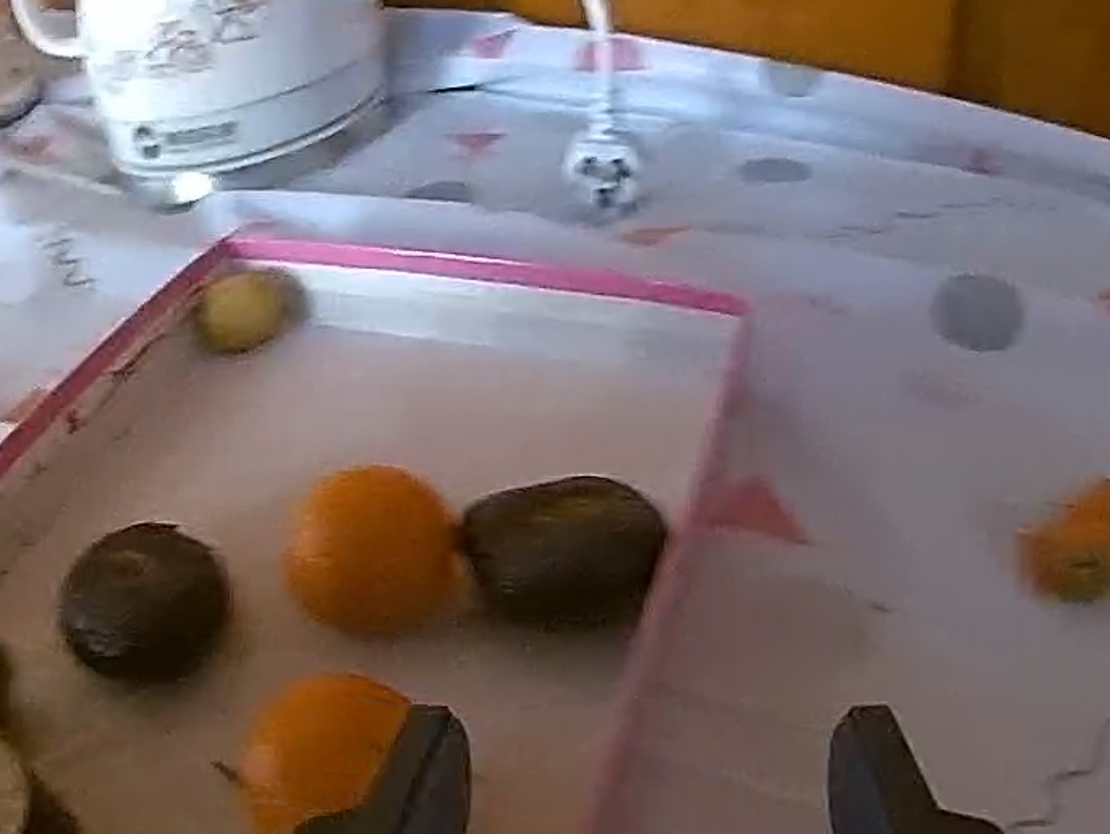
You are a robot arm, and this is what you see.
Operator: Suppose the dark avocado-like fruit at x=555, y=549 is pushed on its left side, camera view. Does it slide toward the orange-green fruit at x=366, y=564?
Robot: No.
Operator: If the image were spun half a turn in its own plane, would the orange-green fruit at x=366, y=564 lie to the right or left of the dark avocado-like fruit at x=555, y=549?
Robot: Right.
